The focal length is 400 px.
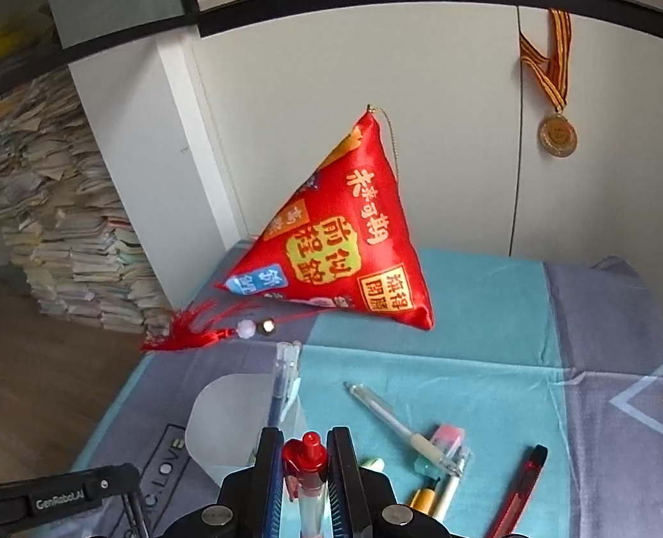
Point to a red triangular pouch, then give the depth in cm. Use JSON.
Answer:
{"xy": [340, 243], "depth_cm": 35.0}

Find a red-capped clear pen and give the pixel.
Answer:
[309,495]

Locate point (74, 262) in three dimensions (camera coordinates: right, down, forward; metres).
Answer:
(-0.848, -0.054, 1.125)

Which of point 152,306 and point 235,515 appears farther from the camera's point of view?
point 152,306

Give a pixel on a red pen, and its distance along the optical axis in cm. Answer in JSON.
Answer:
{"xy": [520, 492], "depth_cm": 23.0}

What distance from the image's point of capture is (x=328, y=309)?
42.5cm

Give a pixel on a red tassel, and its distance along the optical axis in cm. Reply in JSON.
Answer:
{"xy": [192, 330], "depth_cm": 42.5}

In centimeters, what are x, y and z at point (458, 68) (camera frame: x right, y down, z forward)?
(18.9, -30.5, 51.8)

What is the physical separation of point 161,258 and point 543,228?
793 millimetres

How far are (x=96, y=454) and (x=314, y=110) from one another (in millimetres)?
579

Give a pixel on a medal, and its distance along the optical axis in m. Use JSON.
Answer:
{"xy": [557, 134], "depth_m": 0.510}

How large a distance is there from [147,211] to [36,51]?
0.469m

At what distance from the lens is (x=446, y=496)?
23.9 centimetres

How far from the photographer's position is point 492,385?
317 millimetres

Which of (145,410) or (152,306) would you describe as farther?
(152,306)

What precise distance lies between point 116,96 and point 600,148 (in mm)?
830

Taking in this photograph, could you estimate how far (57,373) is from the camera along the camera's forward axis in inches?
44.54

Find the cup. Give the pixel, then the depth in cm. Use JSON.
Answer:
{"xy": [231, 425], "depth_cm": 23.2}

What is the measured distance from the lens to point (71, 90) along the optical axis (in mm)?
706

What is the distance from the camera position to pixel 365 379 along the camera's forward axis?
343mm

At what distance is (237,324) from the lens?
42.4 centimetres

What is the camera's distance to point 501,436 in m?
0.277

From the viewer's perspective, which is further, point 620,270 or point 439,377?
point 620,270
